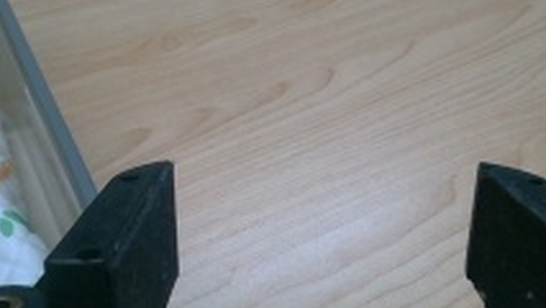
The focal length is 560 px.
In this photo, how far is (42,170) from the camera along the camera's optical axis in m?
0.22

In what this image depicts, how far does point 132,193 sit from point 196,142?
0.670ft

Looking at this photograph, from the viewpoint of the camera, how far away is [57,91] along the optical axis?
299 millimetres

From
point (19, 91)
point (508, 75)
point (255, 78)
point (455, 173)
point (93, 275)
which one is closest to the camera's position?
point (93, 275)

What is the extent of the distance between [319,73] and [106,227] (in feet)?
0.88

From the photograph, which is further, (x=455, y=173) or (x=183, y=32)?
(x=183, y=32)

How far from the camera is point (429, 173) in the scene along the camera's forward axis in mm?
299

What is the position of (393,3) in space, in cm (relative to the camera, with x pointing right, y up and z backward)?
(8.3, 10.3, -38.8)

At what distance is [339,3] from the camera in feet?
1.25

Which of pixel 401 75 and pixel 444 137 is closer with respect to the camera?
pixel 444 137

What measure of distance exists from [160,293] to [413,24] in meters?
0.33

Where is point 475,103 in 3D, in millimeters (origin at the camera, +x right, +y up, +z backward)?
(123, 30, -338)

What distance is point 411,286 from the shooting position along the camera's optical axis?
0.838ft

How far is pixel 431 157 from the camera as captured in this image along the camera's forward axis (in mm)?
306

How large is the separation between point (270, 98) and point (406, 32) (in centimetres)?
11.6

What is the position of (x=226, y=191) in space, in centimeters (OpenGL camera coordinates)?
(-2.3, -1.8, -27.4)

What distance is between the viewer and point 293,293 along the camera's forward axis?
0.807 ft

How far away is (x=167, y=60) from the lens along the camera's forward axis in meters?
0.33

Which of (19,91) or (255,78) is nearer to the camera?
(19,91)

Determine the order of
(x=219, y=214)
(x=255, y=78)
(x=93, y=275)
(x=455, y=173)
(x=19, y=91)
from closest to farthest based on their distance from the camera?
(x=93, y=275), (x=19, y=91), (x=219, y=214), (x=455, y=173), (x=255, y=78)

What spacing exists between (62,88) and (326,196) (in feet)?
0.50

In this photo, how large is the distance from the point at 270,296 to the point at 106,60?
16.6 cm

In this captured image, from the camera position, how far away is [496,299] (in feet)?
0.30
